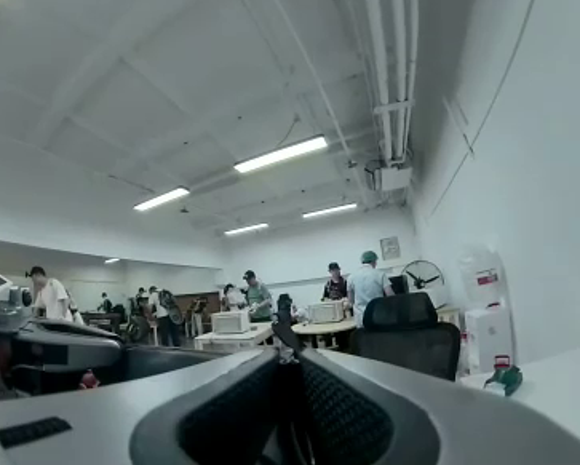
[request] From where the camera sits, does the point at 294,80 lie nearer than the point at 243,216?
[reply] Yes.
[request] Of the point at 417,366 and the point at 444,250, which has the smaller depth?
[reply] The point at 417,366.
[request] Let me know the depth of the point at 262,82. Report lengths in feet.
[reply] 9.4 feet.
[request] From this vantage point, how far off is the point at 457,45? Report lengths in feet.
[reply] 4.5 feet.
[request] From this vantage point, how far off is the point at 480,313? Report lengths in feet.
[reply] 5.2 feet.
